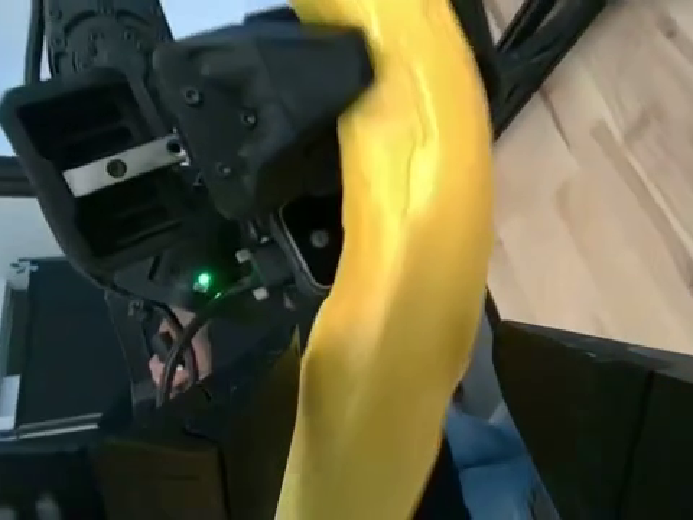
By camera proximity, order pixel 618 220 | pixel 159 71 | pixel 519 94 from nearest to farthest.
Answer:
1. pixel 159 71
2. pixel 618 220
3. pixel 519 94

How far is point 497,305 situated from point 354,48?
19.69 inches

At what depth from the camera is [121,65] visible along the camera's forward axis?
0.143 m

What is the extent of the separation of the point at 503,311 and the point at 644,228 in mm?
197

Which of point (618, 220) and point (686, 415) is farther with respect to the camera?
point (618, 220)

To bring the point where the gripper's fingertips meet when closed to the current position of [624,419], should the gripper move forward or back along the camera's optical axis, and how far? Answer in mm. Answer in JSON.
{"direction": "back", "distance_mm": 46}

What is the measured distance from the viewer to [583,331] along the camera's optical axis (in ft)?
1.474

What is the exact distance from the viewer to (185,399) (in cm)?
6.8

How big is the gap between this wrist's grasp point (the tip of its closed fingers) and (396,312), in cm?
1.1

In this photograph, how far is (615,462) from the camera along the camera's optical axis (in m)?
0.065

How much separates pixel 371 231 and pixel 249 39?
60 mm

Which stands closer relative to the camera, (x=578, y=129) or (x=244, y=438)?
(x=244, y=438)

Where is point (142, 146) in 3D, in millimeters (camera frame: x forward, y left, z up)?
(145, 63, 35)

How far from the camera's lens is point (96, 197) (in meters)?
0.145

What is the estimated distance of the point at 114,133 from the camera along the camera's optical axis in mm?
144

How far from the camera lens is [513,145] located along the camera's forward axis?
0.530m

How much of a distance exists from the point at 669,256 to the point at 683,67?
148 mm

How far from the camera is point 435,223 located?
10.0 cm

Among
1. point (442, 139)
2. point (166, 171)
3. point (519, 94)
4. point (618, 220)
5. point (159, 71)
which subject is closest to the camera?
point (442, 139)

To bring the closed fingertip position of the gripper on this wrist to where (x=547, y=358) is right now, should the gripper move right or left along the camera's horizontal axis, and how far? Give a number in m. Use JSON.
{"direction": "right", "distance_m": 0.024}

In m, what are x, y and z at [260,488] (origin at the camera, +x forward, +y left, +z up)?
(0.074, 0.014, -0.036)

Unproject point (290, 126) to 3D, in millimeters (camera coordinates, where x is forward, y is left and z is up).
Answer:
(123, 14, 35)

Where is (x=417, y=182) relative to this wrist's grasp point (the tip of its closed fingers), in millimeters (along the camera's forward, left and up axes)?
(-8, -3, 35)

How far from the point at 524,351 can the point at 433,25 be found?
7.1 cm

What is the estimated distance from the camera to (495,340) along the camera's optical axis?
105 millimetres

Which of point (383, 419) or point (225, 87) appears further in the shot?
point (225, 87)

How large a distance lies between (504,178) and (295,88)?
0.473 metres
